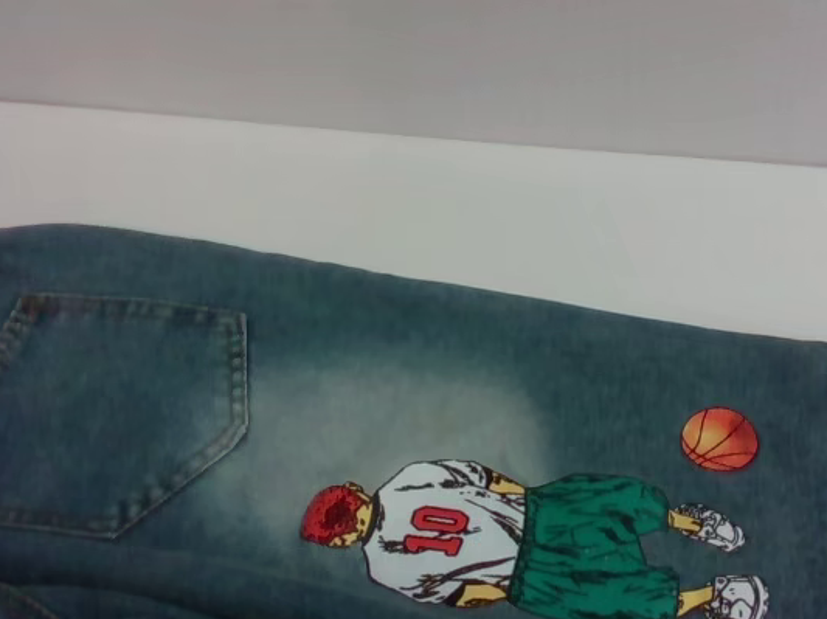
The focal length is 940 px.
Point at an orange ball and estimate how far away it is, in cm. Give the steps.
Location: (720, 441)
Opposite edges: (681, 439), (757, 439)
Apparent span = 757 − 681 = 76 px
True span ≈ 2.7 cm
Depth = focal length × true span ÷ apparent span = 940 × 2.7 ÷ 76 = 33.4 cm
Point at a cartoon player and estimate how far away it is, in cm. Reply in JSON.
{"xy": [458, 536], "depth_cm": 34.0}
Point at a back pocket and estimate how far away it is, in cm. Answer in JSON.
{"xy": [100, 402], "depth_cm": 39.7}
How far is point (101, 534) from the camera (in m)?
0.357
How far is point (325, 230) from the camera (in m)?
0.456
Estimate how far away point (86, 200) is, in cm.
49.1
